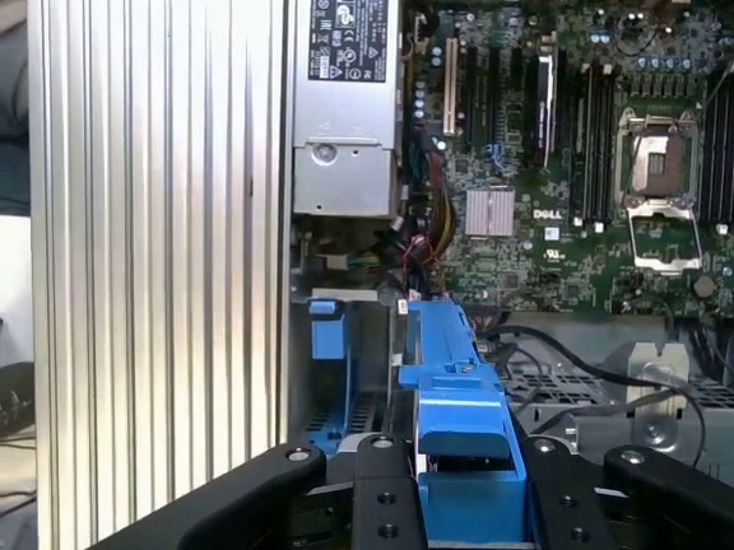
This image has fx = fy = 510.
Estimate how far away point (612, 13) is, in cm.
46.7
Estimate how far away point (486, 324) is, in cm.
48.3
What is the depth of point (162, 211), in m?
0.512
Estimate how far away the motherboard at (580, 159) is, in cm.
48.2
